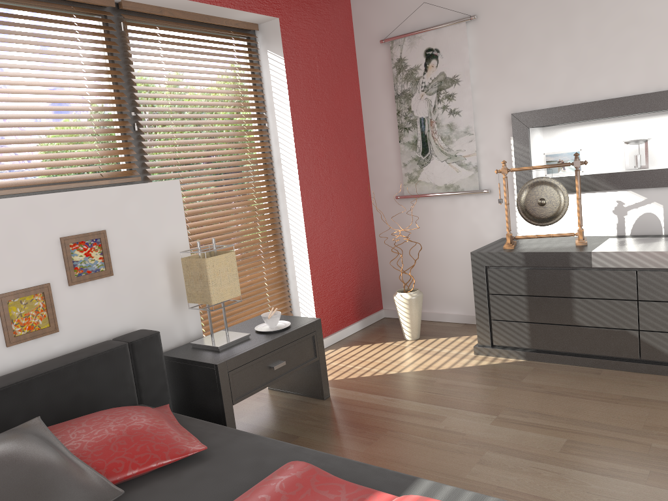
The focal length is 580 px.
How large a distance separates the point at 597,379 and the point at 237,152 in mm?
2319

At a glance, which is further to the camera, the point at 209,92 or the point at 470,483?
the point at 209,92

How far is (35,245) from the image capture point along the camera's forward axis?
225cm

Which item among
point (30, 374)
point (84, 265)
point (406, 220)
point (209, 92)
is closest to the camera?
point (30, 374)

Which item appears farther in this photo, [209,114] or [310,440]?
[209,114]

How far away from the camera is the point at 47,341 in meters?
2.29

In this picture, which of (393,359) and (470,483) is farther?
(393,359)

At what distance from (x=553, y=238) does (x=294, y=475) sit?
243 cm

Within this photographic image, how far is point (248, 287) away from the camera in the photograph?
3.56 metres

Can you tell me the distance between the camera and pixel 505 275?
10.5ft

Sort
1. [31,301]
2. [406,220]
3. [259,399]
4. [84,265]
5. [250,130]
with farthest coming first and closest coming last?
[406,220] > [250,130] > [259,399] > [84,265] > [31,301]

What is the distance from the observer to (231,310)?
11.2 ft

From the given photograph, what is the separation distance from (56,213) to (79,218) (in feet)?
0.33

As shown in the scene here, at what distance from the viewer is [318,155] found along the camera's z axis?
380 centimetres

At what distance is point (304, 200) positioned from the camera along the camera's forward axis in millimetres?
3697

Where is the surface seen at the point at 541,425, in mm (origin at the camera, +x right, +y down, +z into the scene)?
(876, 738, 2448)

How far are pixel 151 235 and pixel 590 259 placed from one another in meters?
2.15

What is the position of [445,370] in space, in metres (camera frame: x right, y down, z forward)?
(0.61, 0.66, 3.19)

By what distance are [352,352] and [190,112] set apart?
1751 millimetres

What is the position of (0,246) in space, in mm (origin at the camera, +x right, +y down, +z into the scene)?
(-1237, -13, 2149)

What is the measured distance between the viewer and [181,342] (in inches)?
110

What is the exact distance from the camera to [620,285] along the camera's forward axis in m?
2.85

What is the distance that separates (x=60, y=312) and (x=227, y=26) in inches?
78.9
